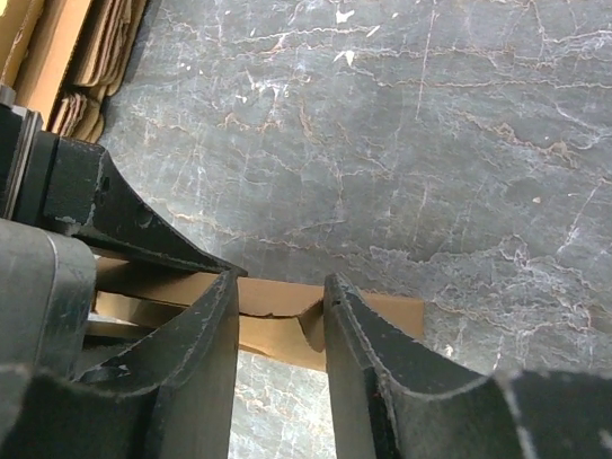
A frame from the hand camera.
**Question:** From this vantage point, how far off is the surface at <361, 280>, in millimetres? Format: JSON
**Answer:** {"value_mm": 242}

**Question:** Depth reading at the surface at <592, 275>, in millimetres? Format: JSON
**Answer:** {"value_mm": 192}

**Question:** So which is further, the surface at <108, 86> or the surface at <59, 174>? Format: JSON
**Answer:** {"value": "surface at <108, 86>"}

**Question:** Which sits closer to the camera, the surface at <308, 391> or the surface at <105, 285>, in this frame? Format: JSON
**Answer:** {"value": "surface at <105, 285>"}

